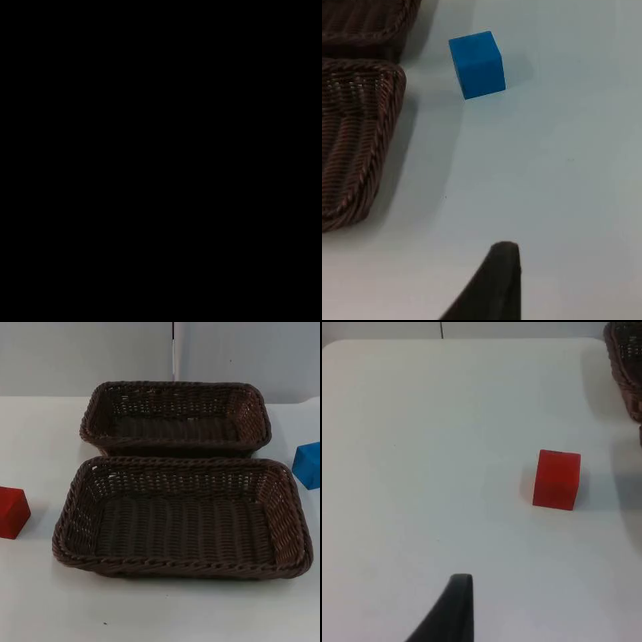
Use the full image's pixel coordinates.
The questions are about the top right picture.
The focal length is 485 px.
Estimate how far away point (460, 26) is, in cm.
63.6
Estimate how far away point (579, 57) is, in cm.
58.7
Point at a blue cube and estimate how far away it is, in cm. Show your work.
Pixel: (477, 64)
Edges: (471, 34), (486, 94)
Size in the image = sqrt((486 - 471)^2 + (94 - 34)^2) = 62 px
Physical size ≈ 6.8 cm
Depth = focal length * physical size / size in the image = 485 * 6.8 / 62 = 53.2 cm
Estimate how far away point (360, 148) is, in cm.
49.0
